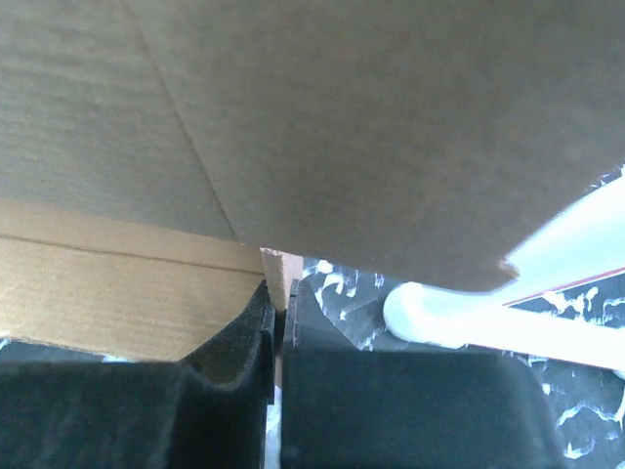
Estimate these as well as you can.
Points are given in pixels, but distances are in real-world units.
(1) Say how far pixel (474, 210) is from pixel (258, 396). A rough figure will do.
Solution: 5 centimeters
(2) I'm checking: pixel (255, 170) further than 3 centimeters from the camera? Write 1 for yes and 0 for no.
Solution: 1
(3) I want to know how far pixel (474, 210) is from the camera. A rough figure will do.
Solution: 6 centimeters
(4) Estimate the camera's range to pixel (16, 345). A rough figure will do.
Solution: 23 centimeters
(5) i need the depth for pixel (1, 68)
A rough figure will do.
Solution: 6 centimeters
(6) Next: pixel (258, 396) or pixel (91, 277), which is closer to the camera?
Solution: Pixel (258, 396)
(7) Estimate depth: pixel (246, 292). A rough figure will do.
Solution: 18 centimeters
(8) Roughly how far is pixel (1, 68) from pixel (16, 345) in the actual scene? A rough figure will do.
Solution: 22 centimeters
